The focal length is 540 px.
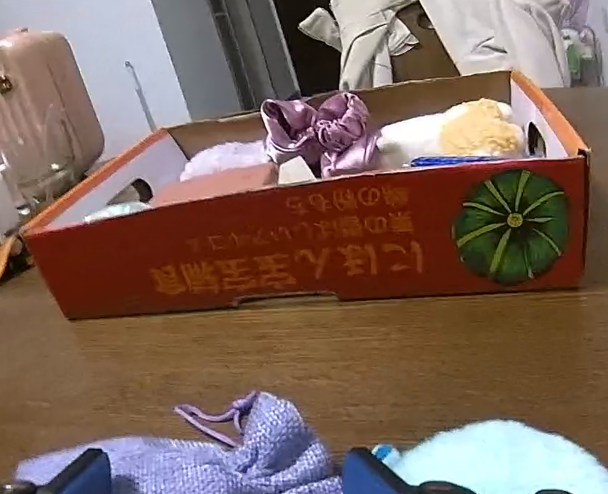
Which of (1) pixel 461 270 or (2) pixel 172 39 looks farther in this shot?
(2) pixel 172 39

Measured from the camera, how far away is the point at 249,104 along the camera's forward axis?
12.944ft

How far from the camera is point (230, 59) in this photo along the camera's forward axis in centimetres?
362.5

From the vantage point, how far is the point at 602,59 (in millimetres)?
1723

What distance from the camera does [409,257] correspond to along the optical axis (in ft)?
0.864

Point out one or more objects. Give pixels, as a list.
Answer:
- blue plush (518, 477)

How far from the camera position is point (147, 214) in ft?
0.925

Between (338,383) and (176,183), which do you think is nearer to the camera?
(338,383)

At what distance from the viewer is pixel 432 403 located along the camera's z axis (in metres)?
0.207

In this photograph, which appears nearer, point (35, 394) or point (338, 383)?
point (338, 383)

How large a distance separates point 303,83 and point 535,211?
487.4cm

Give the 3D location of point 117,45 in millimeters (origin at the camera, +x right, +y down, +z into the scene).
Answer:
(-988, -1160, 2744)

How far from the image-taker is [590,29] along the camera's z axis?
1.775 metres

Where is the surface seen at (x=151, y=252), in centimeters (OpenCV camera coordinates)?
(-8.5, 0.2, 29.6)

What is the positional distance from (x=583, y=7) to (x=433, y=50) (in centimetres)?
121.2

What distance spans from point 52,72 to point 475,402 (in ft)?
2.208

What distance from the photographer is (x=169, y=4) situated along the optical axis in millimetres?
2827

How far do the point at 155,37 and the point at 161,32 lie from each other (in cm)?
4.5
